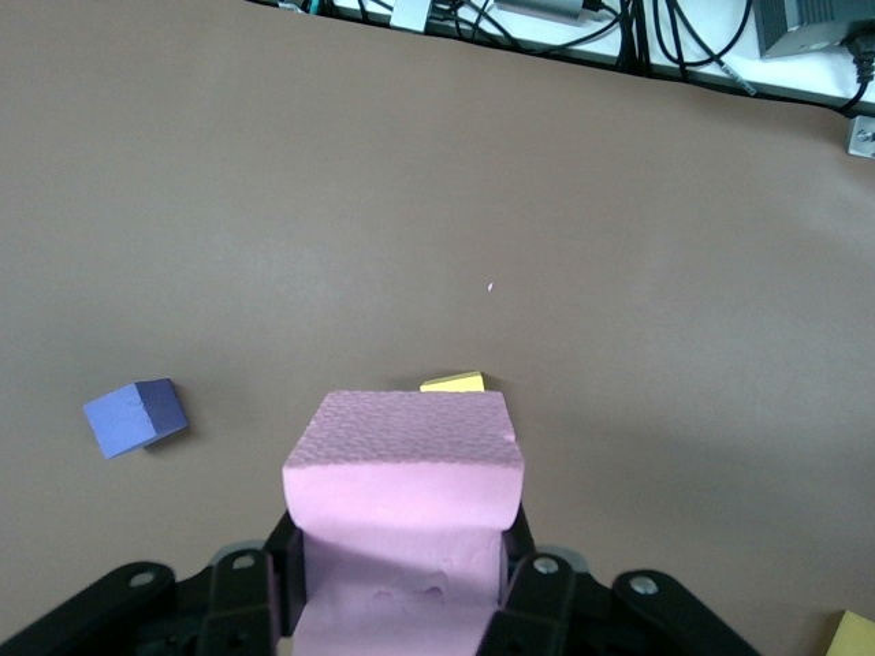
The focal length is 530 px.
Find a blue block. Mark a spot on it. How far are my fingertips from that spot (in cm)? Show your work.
Where the fingertips would meet: pixel (408, 534), depth ≈ 16.4 cm
Blue block: pixel (141, 413), depth ≈ 52.5 cm
Ahead = object depth - fingertip depth = 52.5 - 16.4 = 36.1 cm
Right of the fingertips ≈ -28.9 cm
Down from the fingertips ≈ 1.7 cm
Total distance = √(ahead² + right² + down²) = √(36.1² + (-28.9)² + 1.7²) = 46.3 cm
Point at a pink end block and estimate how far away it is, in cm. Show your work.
Pixel: (402, 479)
Edge pixels: (297, 524), (510, 524)
Span in pixels = 510 - 297 = 213 px
Real span ≈ 5.4 cm
Depth = focal length × real span / span in pixels = 530 × 5.4 / 213 = 13.4 cm
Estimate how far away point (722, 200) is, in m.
0.558
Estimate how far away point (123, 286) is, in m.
0.589
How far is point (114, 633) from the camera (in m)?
0.094
